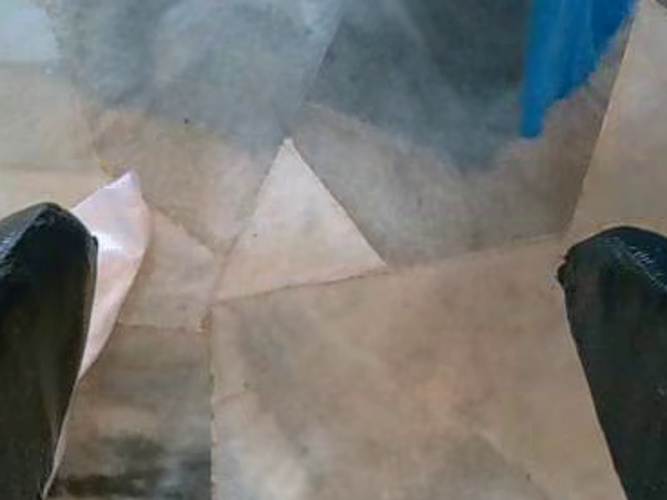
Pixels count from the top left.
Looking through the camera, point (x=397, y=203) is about 76 centimeters away.
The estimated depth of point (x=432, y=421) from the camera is 70 centimeters.
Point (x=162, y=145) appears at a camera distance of 75 centimeters.
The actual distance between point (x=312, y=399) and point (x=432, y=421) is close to 11 centimeters.
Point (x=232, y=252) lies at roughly 73 centimeters from the camera.
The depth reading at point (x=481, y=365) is 73 centimeters.
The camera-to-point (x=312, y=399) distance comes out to 70 centimeters.
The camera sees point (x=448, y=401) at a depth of 71 centimeters.
